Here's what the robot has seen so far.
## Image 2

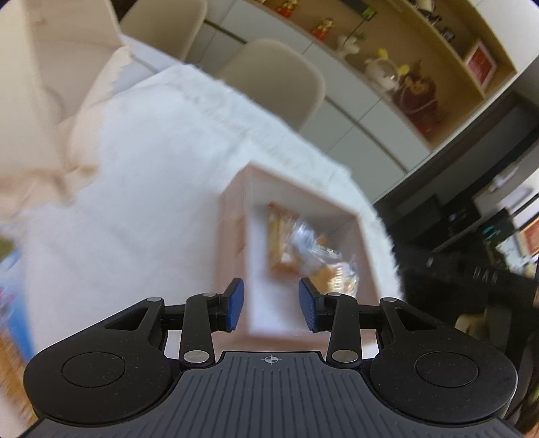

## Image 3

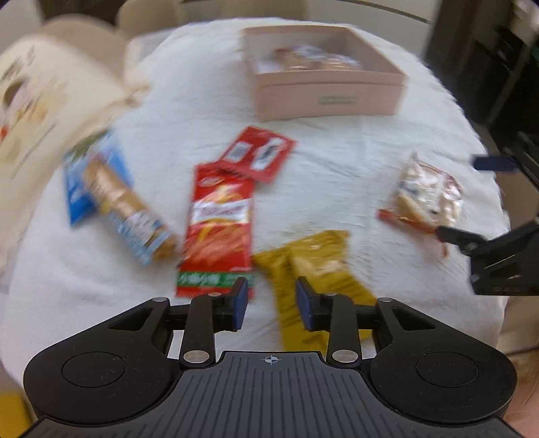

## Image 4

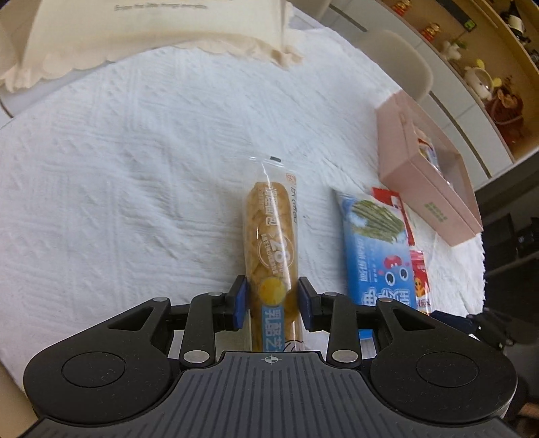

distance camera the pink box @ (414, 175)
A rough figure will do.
27 centimetres
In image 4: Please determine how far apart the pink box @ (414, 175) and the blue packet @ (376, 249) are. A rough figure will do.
13 centimetres
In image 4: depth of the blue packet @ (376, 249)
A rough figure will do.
22 centimetres
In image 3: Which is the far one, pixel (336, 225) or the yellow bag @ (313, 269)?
pixel (336, 225)
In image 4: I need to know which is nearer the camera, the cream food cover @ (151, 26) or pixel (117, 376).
pixel (117, 376)
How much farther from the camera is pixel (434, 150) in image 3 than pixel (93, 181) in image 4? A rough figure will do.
13 centimetres
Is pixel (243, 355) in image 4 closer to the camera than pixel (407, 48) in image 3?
yes
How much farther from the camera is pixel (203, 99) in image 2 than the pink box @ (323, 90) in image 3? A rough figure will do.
16 centimetres
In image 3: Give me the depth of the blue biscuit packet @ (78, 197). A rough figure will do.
23 centimetres
